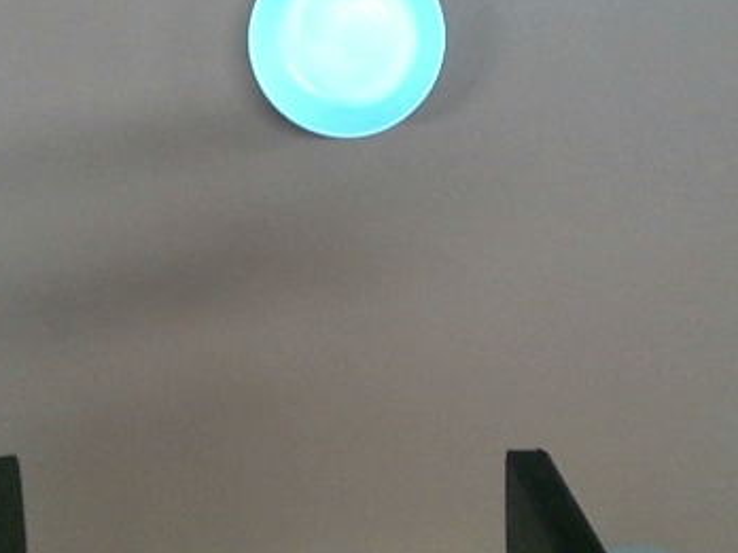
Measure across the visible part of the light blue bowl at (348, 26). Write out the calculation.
Physical size ~ 12.3 cm
Edges: (249, 38), (444, 38)
Apparent size = 444 - 249 = 195 px
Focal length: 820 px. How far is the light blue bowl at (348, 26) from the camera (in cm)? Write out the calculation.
Depth = focal length * physical size / apparent size = 820 * 12.3 / 195 = 51.7 cm
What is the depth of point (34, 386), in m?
0.603
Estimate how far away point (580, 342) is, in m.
0.576
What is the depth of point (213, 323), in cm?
58.7
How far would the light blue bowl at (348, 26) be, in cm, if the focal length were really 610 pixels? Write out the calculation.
Depth = focal length * physical size / apparent size = 610 * 12.3 / 195 = 38.5 cm
